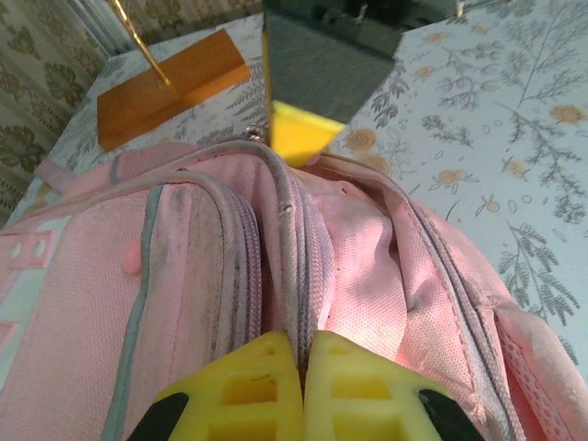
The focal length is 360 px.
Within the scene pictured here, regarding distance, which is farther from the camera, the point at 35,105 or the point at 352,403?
the point at 35,105

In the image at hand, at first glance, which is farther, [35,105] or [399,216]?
[35,105]

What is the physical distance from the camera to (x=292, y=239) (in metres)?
0.10

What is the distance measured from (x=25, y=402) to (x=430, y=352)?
0.17 metres

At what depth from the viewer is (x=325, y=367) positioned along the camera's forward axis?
0.234ft

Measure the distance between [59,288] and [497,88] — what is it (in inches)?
14.27

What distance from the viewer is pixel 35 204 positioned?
44.3 centimetres

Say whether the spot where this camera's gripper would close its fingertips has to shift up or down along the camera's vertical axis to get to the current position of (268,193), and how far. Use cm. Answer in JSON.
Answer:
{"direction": "up", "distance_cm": 4.4}

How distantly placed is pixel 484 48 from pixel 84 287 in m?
0.40

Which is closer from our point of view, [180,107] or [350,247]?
[350,247]

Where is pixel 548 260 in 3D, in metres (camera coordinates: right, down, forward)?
(0.160, 0.025, 0.226)

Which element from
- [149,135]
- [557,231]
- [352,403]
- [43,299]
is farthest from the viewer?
[149,135]

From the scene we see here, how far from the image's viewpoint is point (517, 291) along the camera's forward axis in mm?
222

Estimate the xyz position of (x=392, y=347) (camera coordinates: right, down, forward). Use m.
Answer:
(0.029, 0.039, 0.109)

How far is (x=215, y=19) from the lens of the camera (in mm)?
627

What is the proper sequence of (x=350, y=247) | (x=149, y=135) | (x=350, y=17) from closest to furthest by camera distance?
1. (x=350, y=247)
2. (x=350, y=17)
3. (x=149, y=135)

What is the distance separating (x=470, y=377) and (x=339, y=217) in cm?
6.5

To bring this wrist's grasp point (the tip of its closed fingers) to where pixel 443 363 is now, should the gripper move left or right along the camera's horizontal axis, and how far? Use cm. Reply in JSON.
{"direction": "right", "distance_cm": 4.3}

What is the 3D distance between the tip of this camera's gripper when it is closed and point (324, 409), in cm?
3.5

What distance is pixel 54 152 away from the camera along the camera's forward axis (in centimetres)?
50.1

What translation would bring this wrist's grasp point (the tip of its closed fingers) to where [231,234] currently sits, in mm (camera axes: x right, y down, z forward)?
(-24, -30, 25)

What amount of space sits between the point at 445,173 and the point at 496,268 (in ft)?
0.29

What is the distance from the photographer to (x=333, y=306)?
103 millimetres

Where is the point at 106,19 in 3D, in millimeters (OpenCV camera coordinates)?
(-339, -357, 627)

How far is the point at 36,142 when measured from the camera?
517 mm

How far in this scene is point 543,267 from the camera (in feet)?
0.74

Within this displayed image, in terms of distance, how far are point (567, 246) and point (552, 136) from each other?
97 millimetres
